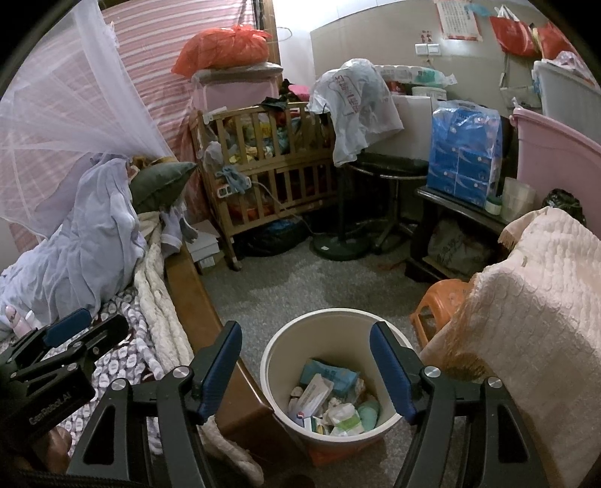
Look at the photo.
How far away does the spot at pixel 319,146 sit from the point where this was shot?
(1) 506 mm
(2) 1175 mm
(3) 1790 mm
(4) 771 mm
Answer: 2
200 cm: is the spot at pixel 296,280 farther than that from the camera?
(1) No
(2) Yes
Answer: 1
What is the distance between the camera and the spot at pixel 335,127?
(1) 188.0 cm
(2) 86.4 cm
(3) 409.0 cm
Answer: 2
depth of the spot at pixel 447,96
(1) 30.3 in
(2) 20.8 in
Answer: 1
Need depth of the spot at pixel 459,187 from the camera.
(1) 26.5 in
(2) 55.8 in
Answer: 1
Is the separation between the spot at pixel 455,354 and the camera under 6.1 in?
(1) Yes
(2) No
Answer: 2
